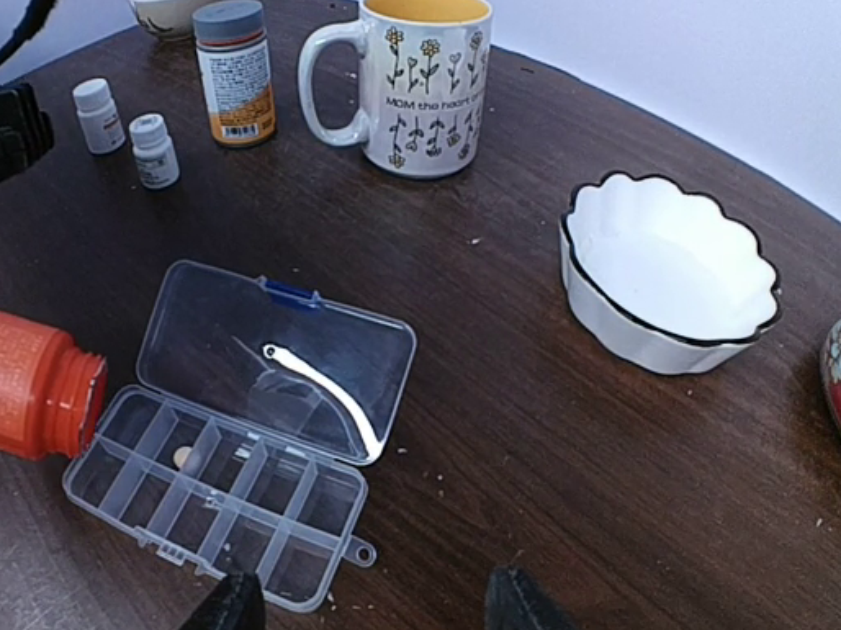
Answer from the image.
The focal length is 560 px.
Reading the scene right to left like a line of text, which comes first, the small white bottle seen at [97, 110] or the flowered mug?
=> The flowered mug.
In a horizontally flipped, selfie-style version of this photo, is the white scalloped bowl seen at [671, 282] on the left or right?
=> Left.
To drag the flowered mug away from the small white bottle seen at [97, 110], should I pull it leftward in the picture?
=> No.
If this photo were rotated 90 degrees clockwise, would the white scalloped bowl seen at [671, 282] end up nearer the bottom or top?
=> Bottom.
